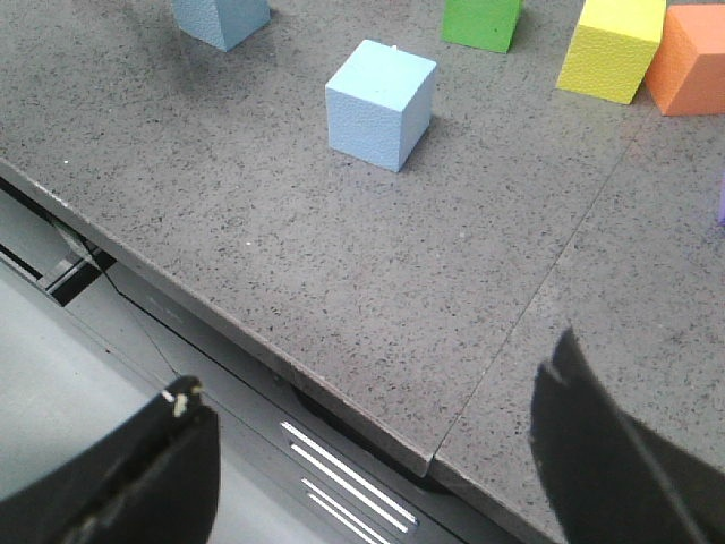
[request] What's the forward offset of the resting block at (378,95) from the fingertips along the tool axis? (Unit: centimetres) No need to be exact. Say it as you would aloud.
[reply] twenty-nine centimetres
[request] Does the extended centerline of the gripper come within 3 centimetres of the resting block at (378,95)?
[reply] no
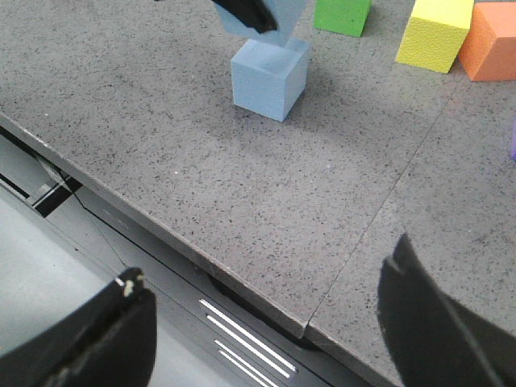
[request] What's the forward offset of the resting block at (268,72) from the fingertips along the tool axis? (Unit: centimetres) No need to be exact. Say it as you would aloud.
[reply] twenty-nine centimetres
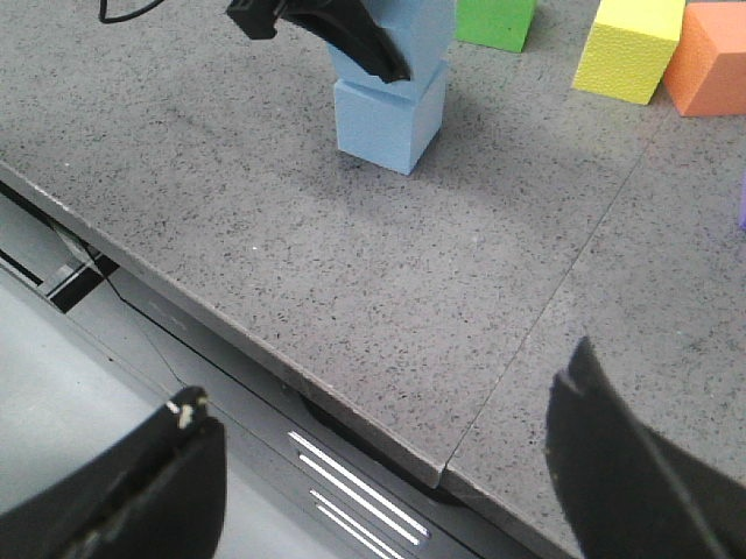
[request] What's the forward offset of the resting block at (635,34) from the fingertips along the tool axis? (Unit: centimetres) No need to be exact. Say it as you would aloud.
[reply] thirty-five centimetres
